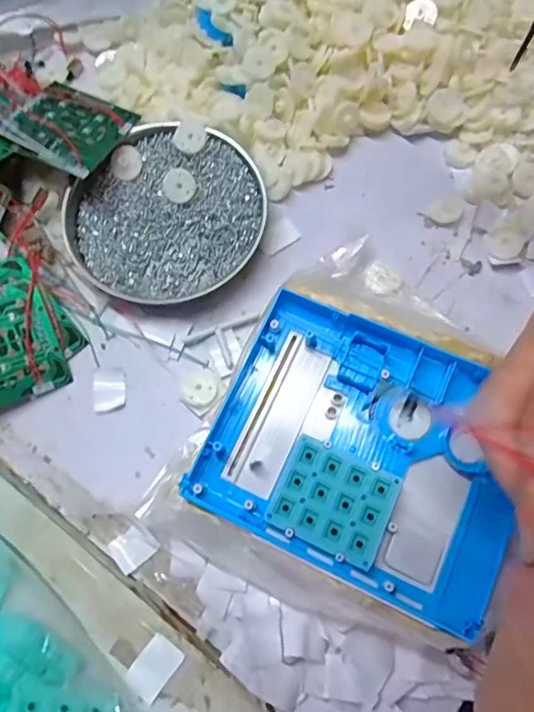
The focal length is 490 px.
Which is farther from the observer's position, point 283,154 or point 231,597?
point 283,154

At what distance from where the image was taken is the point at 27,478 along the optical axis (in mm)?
308

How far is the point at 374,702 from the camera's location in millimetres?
261

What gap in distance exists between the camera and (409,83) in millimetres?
354

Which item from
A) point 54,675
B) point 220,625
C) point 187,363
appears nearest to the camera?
point 54,675

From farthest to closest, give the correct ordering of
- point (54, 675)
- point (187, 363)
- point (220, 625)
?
point (187, 363) → point (220, 625) → point (54, 675)

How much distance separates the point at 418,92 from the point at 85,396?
1.048 ft

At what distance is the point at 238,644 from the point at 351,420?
13.8cm

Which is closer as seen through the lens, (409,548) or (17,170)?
(409,548)

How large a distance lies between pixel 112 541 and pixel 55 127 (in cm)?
27.5

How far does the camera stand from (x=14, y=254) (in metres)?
0.317

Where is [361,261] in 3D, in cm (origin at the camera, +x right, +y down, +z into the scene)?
(6.3, -6.4, 33.0)

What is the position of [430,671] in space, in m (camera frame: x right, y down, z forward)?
(0.088, 0.170, 0.265)

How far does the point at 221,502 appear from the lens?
0.869 ft

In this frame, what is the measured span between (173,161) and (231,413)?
0.621ft

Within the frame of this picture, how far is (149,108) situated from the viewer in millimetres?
368

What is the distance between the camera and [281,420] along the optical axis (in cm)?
28.4

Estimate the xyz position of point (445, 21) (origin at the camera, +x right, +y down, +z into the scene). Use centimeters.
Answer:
(13.0, -24.4, 35.8)

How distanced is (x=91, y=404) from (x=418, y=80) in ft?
1.065

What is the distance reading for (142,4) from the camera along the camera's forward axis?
16.08 inches

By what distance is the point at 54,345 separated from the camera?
1.058ft

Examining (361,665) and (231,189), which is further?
(231,189)

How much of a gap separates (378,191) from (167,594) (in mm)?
304
